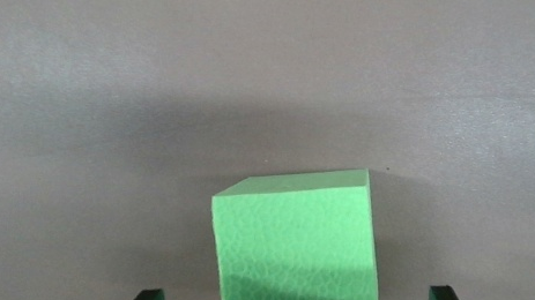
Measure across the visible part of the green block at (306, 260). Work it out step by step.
Physical size ≈ 5.7 cm
Edge pixels: (218, 267), (374, 256)
Size in the image = √((374 − 218)² + (267 − 256)²) = 156 px
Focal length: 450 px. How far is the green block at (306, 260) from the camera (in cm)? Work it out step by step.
Distance = focal length × physical size / size in the image = 450 × 5.7 / 156 = 16.4 cm
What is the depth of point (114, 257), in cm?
22.7
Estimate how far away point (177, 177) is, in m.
0.23
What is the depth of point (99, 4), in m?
0.23
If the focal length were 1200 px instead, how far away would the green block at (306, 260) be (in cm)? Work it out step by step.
Distance = focal length × physical size / size in the image = 1200 × 5.7 / 156 = 43.8 cm
